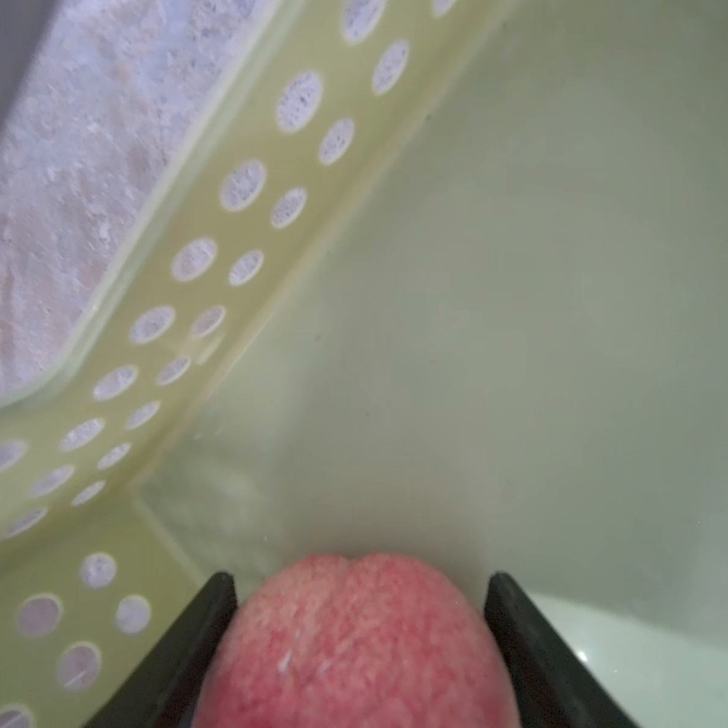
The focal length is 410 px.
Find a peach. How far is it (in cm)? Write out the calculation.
Location: (356, 643)
Edges: (221, 641), (493, 641)
Span in the image = 493 - 221 = 272 px
True span ≈ 4.9 cm
Depth = focal length * true span / span in the image = 410 * 4.9 / 272 = 7.4 cm
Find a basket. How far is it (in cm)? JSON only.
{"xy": [591, 241], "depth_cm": 8.9}
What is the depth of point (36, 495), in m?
0.090
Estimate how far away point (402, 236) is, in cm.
9.9
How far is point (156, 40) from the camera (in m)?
0.109
